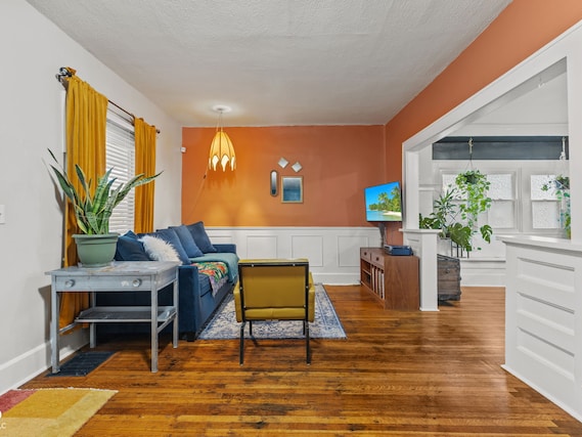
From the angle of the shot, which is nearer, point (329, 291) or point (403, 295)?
point (403, 295)

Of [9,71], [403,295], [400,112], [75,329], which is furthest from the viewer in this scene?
[400,112]

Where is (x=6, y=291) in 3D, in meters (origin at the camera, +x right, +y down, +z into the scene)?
(-1.88, 0.48, 2.03)

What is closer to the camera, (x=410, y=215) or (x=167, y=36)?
(x=167, y=36)

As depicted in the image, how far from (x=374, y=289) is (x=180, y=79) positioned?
11.9 feet

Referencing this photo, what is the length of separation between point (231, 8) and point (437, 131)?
2359 mm

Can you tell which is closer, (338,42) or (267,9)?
(267,9)

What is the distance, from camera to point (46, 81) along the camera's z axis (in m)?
2.38

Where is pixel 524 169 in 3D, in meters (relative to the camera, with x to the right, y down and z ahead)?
(3.78, -0.80, 5.10)

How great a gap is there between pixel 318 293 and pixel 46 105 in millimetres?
3791

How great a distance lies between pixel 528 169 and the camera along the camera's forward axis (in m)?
5.10

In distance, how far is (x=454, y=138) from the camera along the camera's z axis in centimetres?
512

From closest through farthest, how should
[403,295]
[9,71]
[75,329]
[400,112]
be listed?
[9,71] < [75,329] < [403,295] < [400,112]

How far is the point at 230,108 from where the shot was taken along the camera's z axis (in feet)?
14.7

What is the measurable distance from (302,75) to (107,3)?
1.86 m

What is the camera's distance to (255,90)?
3.82m

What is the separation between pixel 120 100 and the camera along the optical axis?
3.44 m

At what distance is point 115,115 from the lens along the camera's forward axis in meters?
3.34

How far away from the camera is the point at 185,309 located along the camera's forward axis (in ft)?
9.21

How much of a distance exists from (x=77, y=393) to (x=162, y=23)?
2.73 m

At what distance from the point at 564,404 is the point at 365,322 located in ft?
5.62

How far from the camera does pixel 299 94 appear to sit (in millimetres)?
3967

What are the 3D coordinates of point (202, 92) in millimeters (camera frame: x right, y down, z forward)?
(-1116, -1576, 3882)
